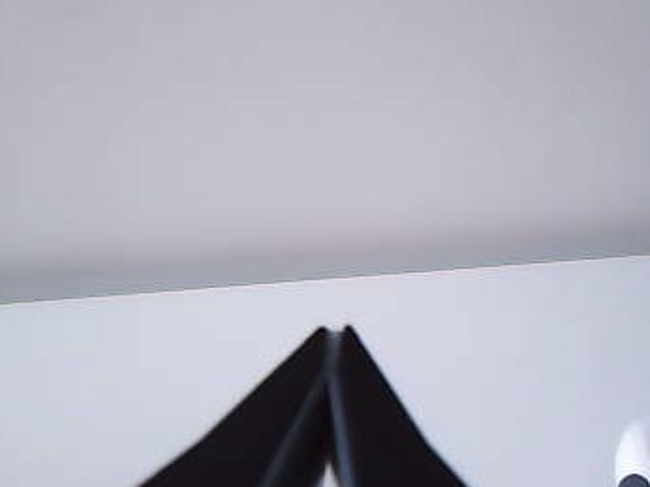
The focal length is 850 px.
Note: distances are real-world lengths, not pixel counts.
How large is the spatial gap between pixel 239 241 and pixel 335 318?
9.4cm

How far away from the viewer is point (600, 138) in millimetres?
568

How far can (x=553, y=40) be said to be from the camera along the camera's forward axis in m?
0.526

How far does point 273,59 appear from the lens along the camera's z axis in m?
0.529

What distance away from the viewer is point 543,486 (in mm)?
457

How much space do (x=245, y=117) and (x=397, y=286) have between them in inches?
6.33

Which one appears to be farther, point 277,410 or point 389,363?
point 389,363

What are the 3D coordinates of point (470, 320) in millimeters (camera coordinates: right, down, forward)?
(98, 52, 571)

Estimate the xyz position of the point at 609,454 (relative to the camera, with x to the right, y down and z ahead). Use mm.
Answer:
(159, 118, 472)

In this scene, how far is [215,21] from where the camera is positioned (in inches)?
20.11

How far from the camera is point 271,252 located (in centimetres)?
62.6

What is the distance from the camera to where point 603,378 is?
0.519 metres

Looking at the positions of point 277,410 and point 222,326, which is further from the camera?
point 222,326

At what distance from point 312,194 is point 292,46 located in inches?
4.48

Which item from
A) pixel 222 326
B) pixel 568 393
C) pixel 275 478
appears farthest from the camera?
pixel 222 326

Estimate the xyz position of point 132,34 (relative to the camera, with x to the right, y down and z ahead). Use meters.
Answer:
(-0.114, -0.124, 0.514)

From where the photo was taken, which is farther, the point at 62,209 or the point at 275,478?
the point at 62,209

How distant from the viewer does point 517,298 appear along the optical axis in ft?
1.931

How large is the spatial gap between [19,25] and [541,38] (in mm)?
313

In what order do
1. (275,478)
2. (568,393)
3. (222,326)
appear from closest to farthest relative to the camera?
(275,478) < (568,393) < (222,326)

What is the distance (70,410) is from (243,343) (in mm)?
111

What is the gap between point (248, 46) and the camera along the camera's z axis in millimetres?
523

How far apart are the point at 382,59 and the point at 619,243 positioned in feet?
0.775
